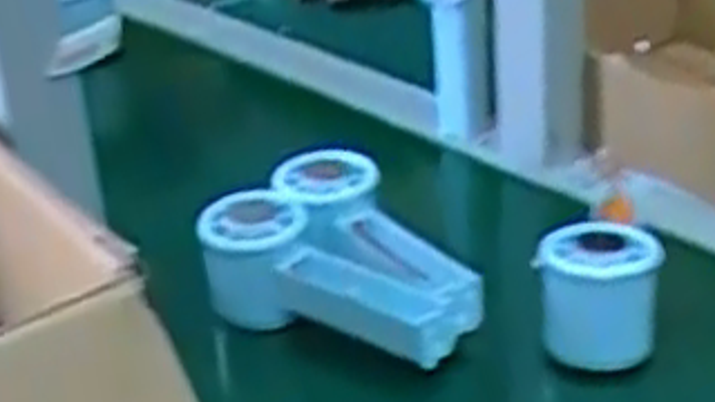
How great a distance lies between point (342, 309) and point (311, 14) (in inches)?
19.45

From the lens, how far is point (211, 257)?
0.818m

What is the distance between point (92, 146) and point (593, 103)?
22.84 inches

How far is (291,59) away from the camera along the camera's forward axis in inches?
42.25

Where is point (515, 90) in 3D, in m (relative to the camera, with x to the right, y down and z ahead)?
(0.106, -0.074, 0.981)

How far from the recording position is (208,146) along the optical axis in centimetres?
130.9

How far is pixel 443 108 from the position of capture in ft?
3.350

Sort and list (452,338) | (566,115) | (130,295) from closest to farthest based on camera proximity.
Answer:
(130,295) < (452,338) < (566,115)

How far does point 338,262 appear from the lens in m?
0.786

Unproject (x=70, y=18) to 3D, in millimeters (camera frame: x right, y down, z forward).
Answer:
(-236, -150, 1195)

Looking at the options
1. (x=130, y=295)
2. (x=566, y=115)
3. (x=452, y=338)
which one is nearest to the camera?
(x=130, y=295)

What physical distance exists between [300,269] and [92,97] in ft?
1.757

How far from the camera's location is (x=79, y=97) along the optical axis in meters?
1.261

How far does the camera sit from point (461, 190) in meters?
1.029

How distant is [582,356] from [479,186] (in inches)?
11.13

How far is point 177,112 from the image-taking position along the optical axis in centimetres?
127.1

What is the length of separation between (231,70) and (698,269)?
50.4 cm

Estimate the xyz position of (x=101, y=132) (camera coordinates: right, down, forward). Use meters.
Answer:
(-0.233, -0.062, 1.319)

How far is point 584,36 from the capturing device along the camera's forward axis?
937 mm

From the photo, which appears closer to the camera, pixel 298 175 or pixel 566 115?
pixel 298 175

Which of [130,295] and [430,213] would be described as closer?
[130,295]

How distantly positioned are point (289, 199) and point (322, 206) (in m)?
0.021

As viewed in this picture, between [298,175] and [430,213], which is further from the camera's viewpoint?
[430,213]
